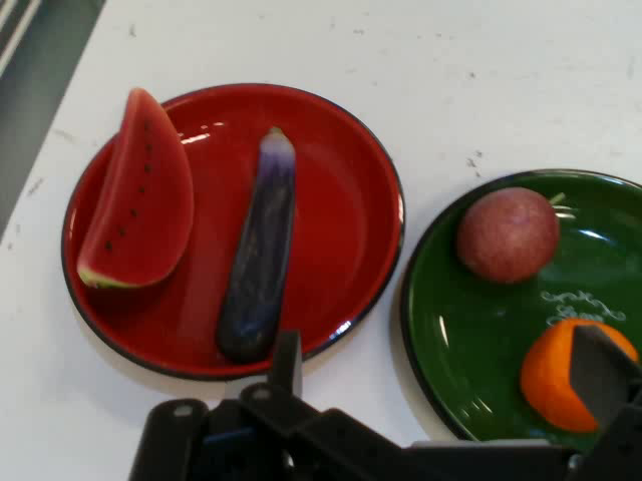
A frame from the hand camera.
Which object has the greater depth, pixel 250,303 or pixel 25,133?
Pixel 25,133.
Measure the straight-line distance from pixel 250,303 to pixel 14,444.
~17.9 centimetres.
Tell me how far into the scene pixel 539,392 sits, measured from the camera.
~36.5 centimetres.
Which one's further back, pixel 599,40 or pixel 618,244?
Pixel 599,40.
How far away from the viewer does pixel 14,444 sit?
~39.7 centimetres.
Give me the direct distance from pixel 487,197 to pixel 599,40.
~22.9 centimetres.
i need the depth for pixel 487,197
~40.6 centimetres.
Q: distance between pixel 25,133 and pixel 539,392?
~46.5 centimetres.
